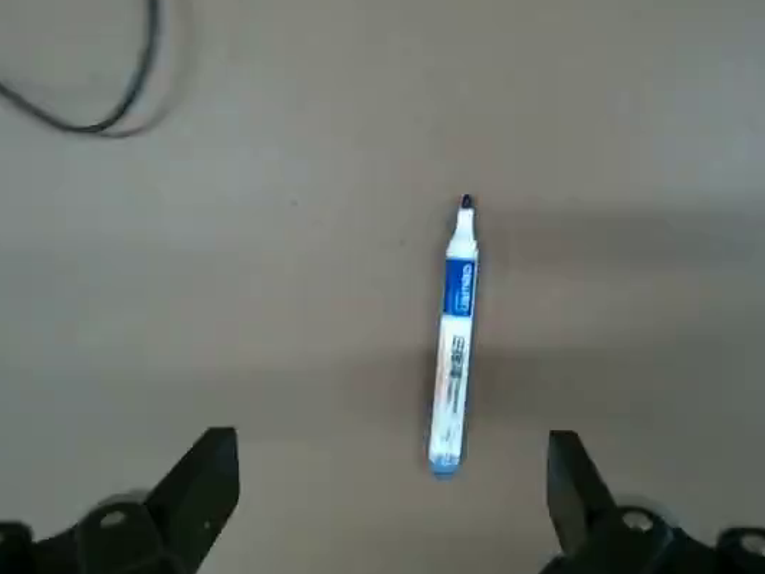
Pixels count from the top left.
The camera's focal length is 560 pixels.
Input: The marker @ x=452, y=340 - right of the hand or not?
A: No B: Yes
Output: B
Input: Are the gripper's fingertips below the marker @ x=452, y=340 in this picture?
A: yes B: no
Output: A
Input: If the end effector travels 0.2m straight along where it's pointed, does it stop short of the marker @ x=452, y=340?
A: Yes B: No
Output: B
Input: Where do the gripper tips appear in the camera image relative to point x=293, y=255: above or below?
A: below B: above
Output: A
